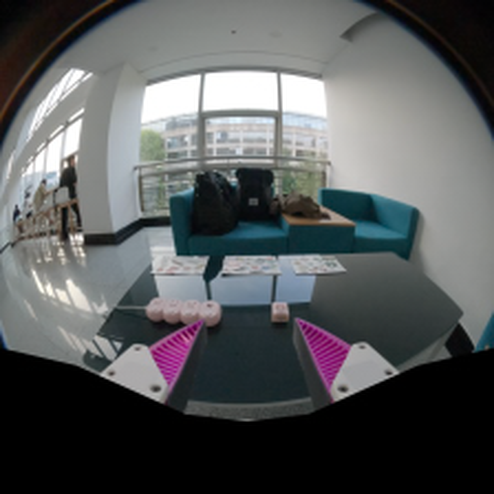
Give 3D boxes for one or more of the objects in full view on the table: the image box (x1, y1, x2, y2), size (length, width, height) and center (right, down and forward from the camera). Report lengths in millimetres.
- pink cube: [198, 300, 223, 326], [61, 49, 36], [-85, 165, 439] mm
- pink cube: [181, 300, 201, 324], [65, 44, 37], [-136, 163, 441] mm
- pink cube: [271, 302, 289, 322], [40, 36, 32], [81, 164, 447] mm

